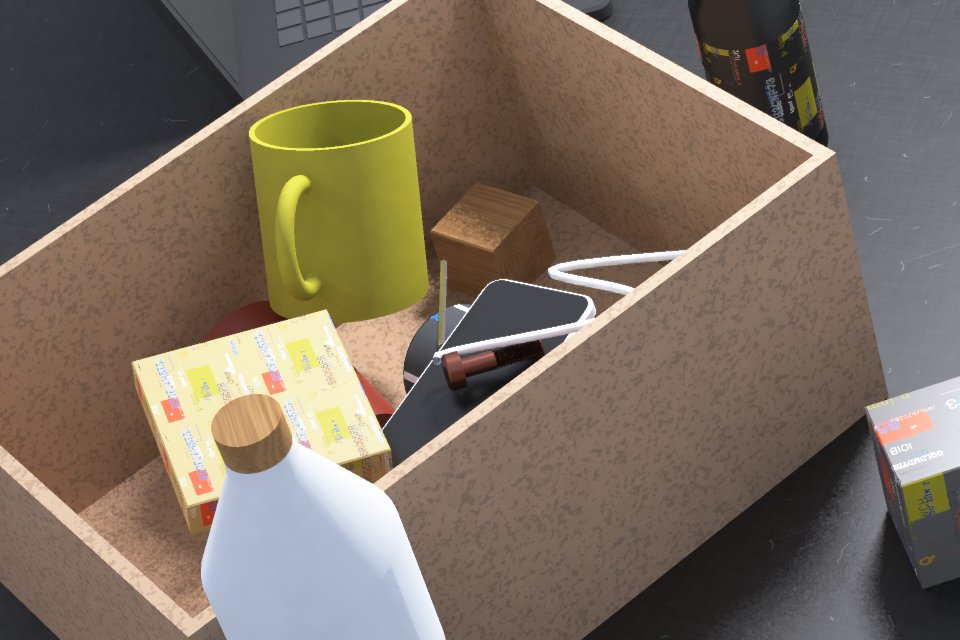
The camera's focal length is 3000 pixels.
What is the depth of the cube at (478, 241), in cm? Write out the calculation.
True size ≈ 6.4 cm
Edge pixels: (437, 254), (544, 221)
Size in pixels = √((544 − 437)² + (254 − 221)²) = 112 px
Distance from the camera = focal length × true size ÷ size in pixels = 3000 × 6.4 ÷ 112 = 171.4 cm
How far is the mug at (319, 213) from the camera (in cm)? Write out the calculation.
True size ≈ 8.5 cm
Edge pixels: (260, 221), (419, 202)
Size in pixels = √((419 − 260)² + (221 − 202)²) = 160 px
Distance from the camera = focal length × true size ÷ size in pixels = 3000 × 8.5 ÷ 160 = 159.4 cm
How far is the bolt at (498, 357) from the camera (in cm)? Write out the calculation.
True size ≈ 5.2 cm
Edge pixels: (444, 373), (542, 346)
Size in pixels = √((542 − 444)² + (373 − 346)²) = 102 px
Distance from the camera = focal length × true size ÷ size in pixels = 3000 × 5.2 ÷ 102 = 152.9 cm
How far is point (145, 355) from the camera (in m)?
1.64
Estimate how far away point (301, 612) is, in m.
1.23
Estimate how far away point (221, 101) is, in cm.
191.6
